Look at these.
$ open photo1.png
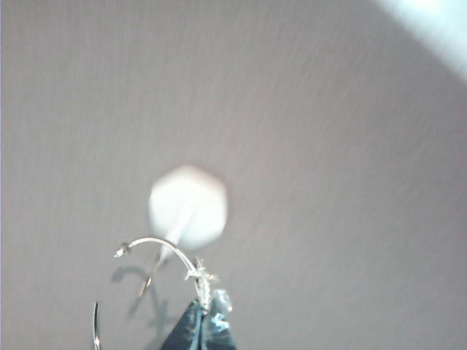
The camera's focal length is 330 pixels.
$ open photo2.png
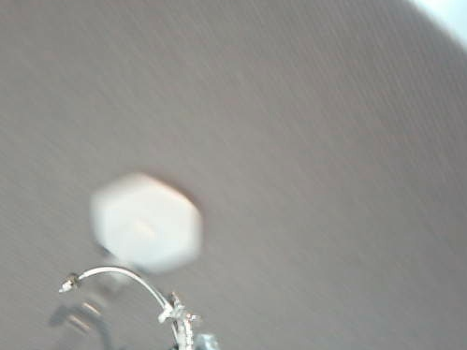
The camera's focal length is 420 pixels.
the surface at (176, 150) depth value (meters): 0.124
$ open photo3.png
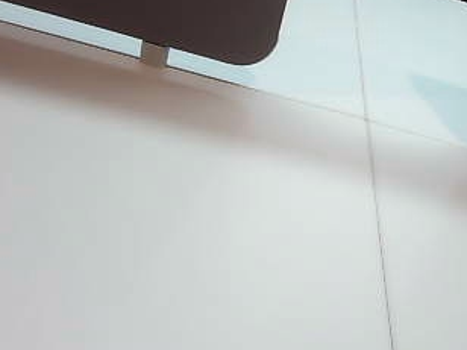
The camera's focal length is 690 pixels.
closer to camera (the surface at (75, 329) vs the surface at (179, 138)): surface at (75, 329)
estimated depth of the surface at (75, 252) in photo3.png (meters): 0.382
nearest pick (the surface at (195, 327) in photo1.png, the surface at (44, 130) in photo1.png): surface at (195, 327) in photo1.png
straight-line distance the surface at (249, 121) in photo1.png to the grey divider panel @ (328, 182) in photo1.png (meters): 0.038
